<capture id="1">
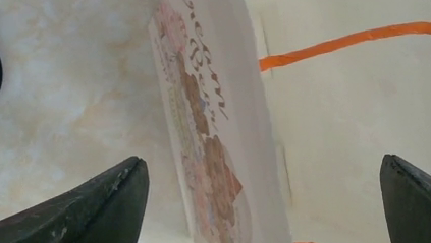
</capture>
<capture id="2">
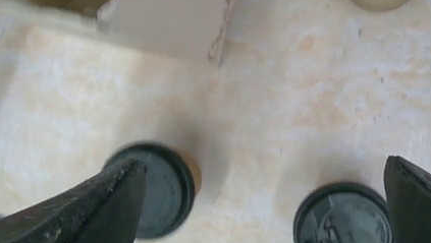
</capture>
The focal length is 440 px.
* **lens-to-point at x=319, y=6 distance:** 46.0 centimeters.
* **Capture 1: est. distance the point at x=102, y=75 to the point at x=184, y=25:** 16.2 centimeters.
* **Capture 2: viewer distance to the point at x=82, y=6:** 48.2 centimeters.
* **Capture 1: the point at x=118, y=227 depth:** 12.6 centimeters.
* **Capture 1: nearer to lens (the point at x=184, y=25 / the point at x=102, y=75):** The point at x=184, y=25.
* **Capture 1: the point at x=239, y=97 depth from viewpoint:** 20.9 centimeters.
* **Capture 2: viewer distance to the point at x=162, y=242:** 50.8 centimeters.
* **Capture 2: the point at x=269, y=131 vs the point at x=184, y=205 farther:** The point at x=269, y=131.
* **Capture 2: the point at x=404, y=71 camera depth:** 44.2 centimeters.
